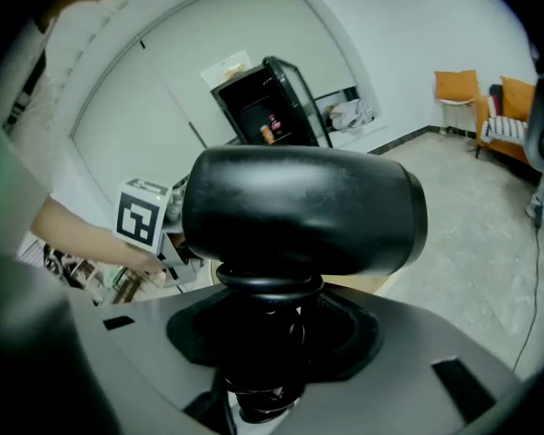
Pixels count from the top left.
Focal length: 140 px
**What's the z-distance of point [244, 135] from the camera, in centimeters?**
approx. 73.1 centimetres

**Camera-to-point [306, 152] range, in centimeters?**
approx. 6.7 centimetres

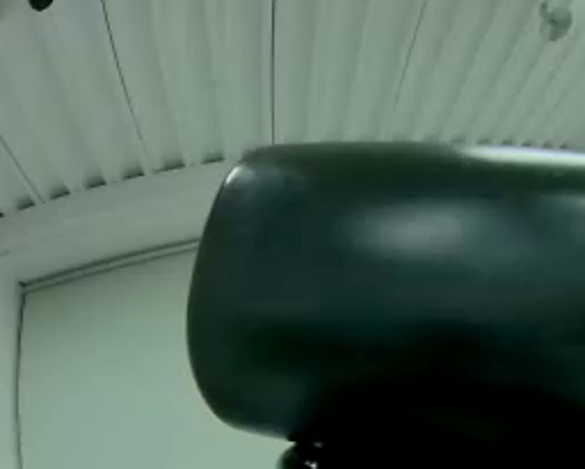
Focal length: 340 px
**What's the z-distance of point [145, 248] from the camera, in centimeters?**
approx. 228.2 centimetres

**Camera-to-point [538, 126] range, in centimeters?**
approx. 236.8 centimetres

